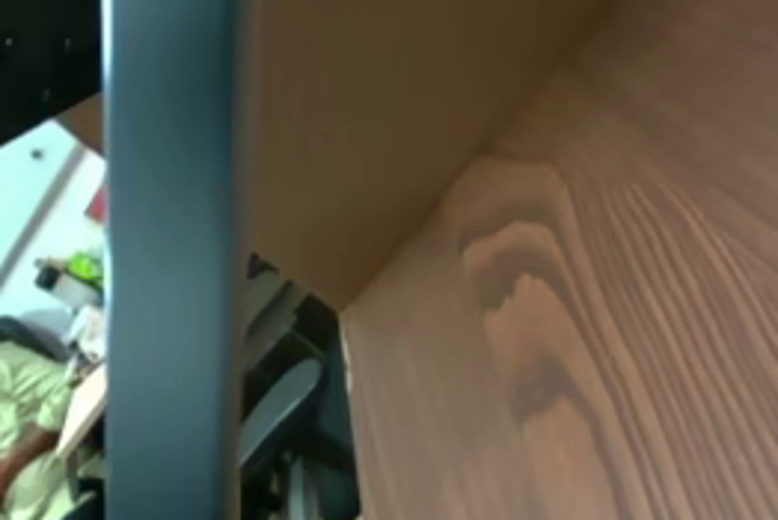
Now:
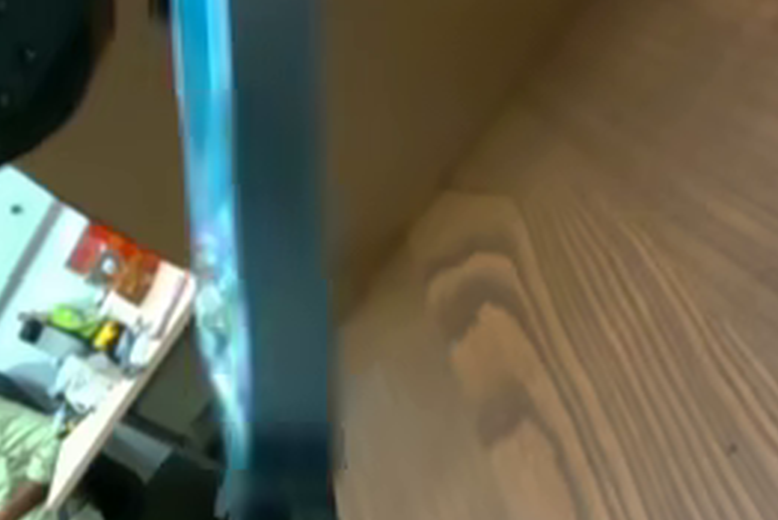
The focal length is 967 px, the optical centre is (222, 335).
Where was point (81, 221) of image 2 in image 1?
[102, 167]
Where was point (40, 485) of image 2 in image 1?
[49, 432]
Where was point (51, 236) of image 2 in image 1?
[73, 182]
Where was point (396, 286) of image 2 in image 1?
[428, 252]
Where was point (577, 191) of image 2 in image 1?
[627, 163]
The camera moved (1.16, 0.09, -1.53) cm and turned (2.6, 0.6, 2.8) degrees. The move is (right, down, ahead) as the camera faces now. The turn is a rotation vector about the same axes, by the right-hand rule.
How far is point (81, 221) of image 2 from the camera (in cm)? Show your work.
In image 1: (102, 167)
Lens distortion: small
With the camera's turn undone = (102, 167) rotated by (-2.6, -0.6, -2.8) degrees = (86, 218)
Parallax in x = 86 - 81 = 5 px, too small to triangulate
Depth by eye ≈ 237.5 cm
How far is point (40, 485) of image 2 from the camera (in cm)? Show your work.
In image 1: (49, 432)
Lens distortion: small
With the camera's turn undone = (49, 432) rotated by (-2.6, -0.6, -2.8) degrees = (44, 485)
Parallax in x = 44 - 40 = 4 px, too small to triangulate
Depth by eye ≈ 252.0 cm
